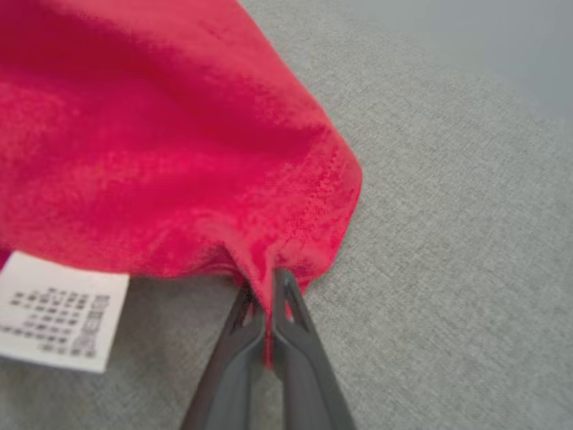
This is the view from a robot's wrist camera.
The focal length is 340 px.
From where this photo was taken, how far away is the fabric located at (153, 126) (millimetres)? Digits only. 119
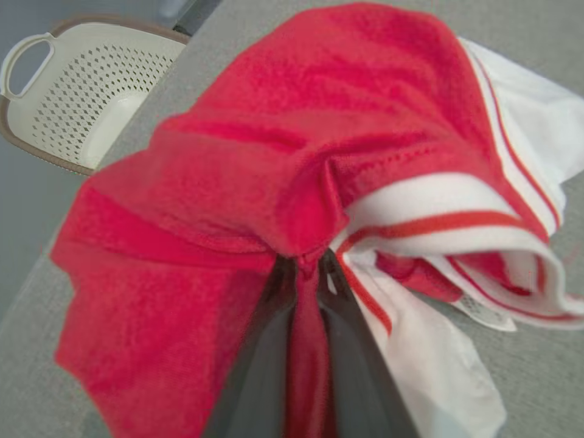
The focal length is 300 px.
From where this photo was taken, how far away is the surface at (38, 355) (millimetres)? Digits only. 134
